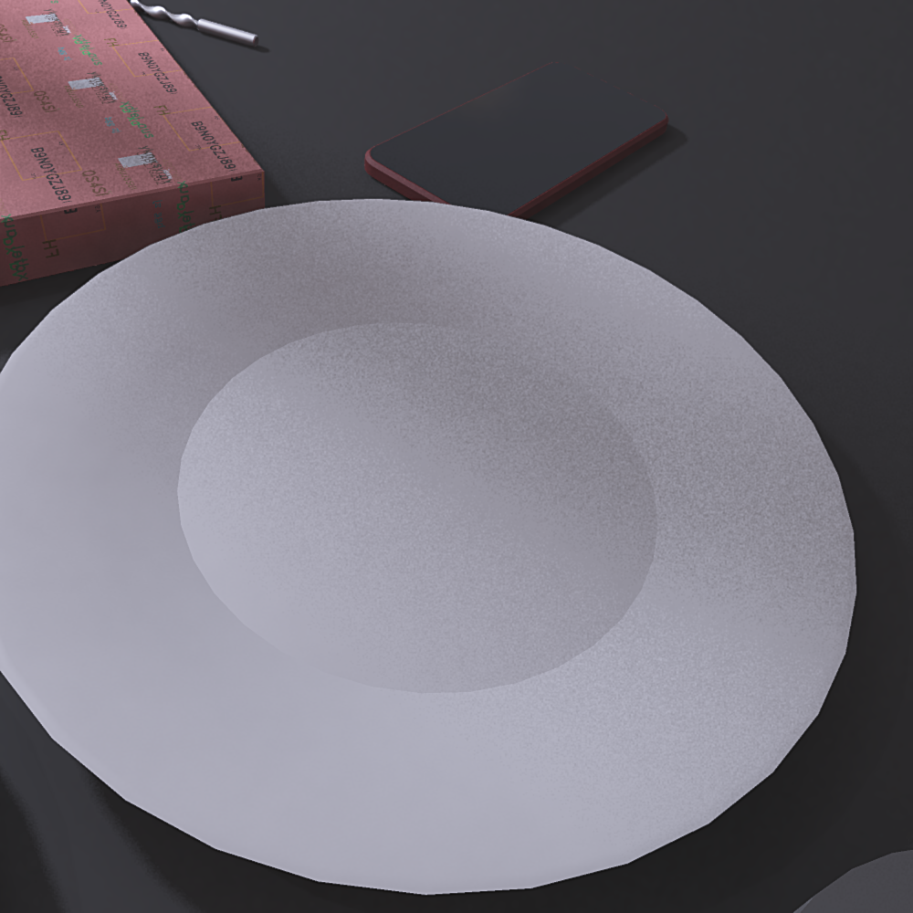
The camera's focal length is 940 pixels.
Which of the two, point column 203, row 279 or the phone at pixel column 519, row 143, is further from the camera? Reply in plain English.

Probably the phone at pixel column 519, row 143.

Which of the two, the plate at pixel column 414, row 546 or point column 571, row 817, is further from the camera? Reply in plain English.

Probably the plate at pixel column 414, row 546.

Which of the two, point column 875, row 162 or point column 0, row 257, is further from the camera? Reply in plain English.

Probably point column 875, row 162.

